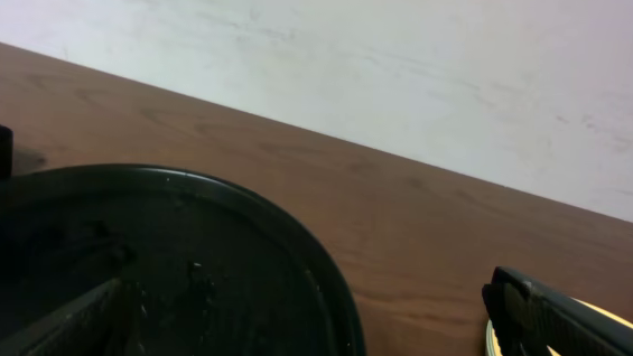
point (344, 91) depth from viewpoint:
591 mm
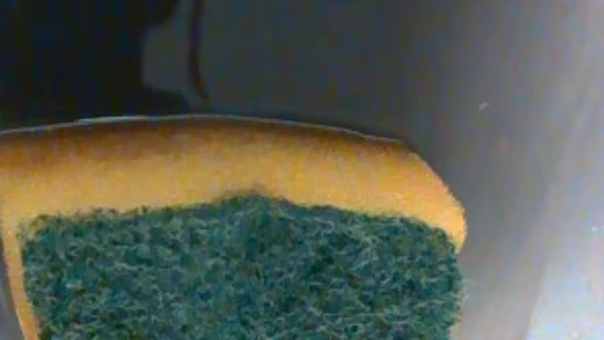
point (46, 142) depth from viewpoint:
77 mm
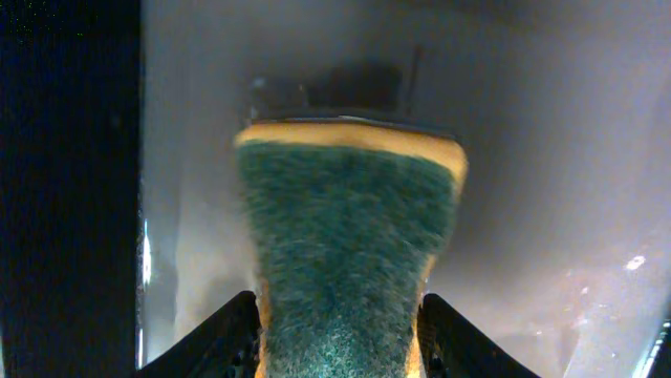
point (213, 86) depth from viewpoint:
96 mm
